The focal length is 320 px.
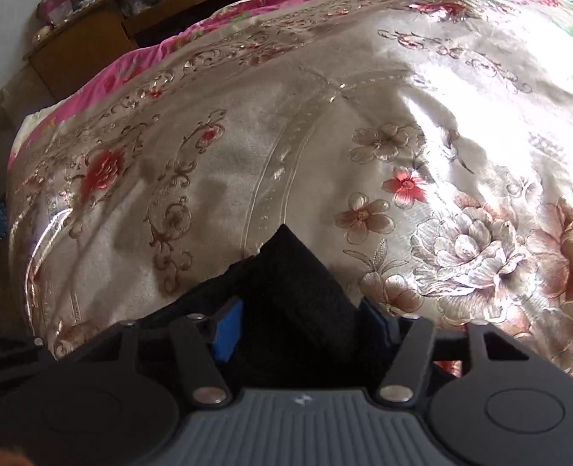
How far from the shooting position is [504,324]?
0.170 meters

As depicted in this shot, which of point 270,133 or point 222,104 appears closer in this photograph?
point 270,133

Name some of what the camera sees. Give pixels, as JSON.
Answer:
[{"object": "pants", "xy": [298, 290]}]

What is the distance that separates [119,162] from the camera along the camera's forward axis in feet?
1.212

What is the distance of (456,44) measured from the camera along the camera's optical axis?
32.4 cm

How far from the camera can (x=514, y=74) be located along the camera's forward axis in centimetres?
28.3

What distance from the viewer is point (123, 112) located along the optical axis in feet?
1.417

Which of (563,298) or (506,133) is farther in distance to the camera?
(506,133)

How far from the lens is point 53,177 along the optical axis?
36.9 centimetres

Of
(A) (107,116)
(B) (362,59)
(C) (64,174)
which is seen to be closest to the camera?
(B) (362,59)

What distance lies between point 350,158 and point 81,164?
385 mm

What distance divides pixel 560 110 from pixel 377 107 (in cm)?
23.3

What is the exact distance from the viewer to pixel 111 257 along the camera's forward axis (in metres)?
0.281

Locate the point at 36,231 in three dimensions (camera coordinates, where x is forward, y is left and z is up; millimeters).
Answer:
(321, 330, 0)

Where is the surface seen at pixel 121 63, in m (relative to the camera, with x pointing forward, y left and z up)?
(0.524, 0.347, 0.348)

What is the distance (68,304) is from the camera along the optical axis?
25.8cm

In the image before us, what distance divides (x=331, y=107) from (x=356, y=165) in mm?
82
